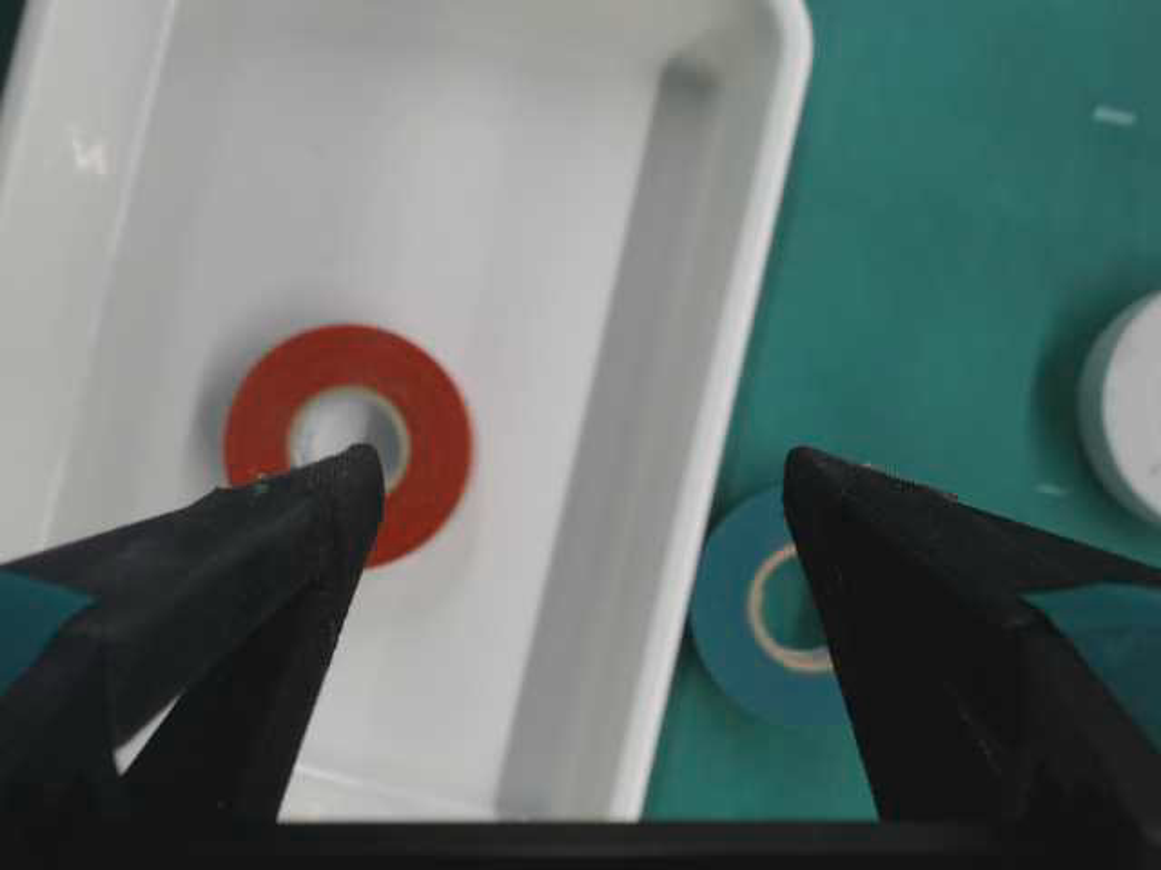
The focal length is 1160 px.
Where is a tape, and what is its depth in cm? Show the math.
Location: (775, 680)
Edges: (723, 518), (784, 724)
Size in the image = √((784 - 723)² + (724 - 518)²) = 215 px
True size ≈ 6.2 cm
Depth = focal length · true size / size in the image = 1160 · 6.2 / 215 = 33.5 cm
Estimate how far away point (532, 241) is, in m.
0.358
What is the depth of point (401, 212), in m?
0.358
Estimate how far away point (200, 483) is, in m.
0.358
